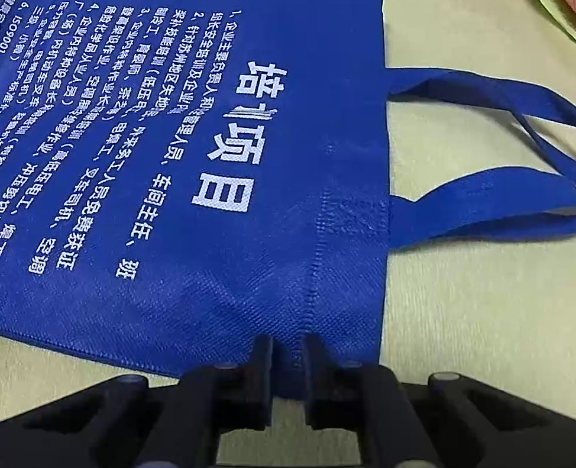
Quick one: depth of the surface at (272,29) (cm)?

27.0 cm or so.

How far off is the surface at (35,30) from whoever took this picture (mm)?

Around 265 mm.

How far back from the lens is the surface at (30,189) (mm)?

Roughly 198 mm.

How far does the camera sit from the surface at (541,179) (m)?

That's 0.189 m.

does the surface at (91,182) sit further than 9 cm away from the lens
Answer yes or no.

Yes

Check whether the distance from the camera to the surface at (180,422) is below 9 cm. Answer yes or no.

Yes

